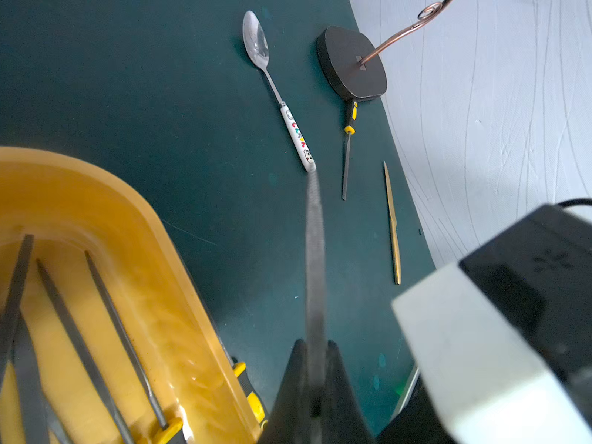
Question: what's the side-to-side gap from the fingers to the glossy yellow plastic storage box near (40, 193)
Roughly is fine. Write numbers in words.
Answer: Left thirteen centimetres.

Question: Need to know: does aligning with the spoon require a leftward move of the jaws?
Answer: Yes.

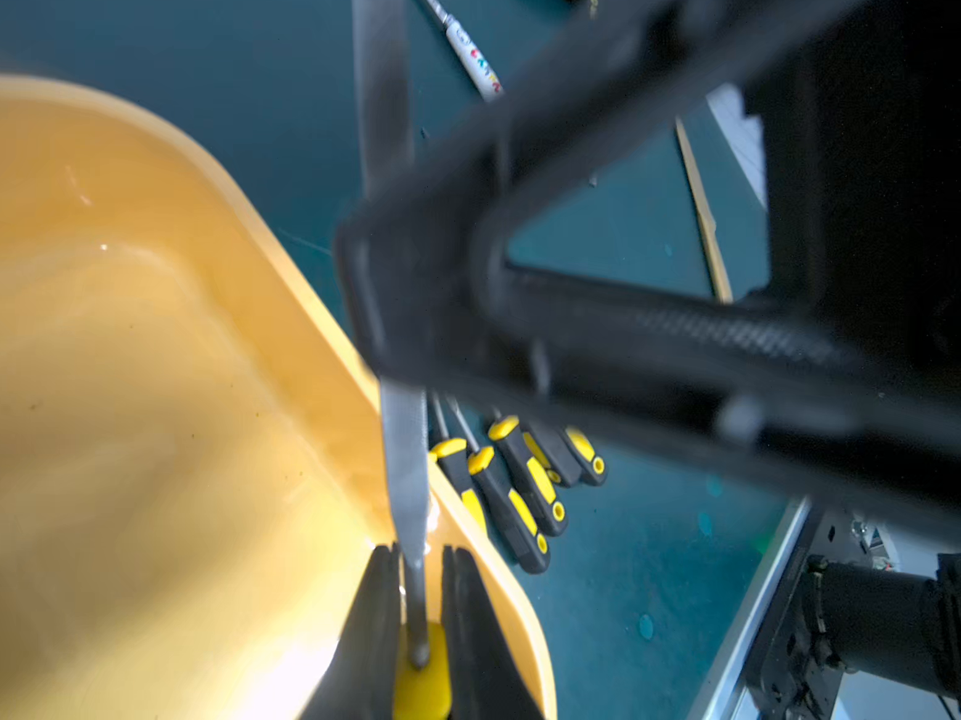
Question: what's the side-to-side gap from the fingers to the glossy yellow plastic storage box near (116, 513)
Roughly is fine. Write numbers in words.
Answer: Left eleven centimetres.

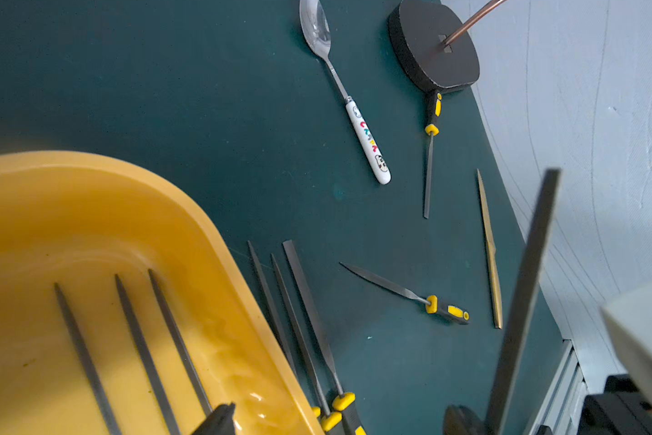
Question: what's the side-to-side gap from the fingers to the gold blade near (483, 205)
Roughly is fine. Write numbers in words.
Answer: Right twenty centimetres.

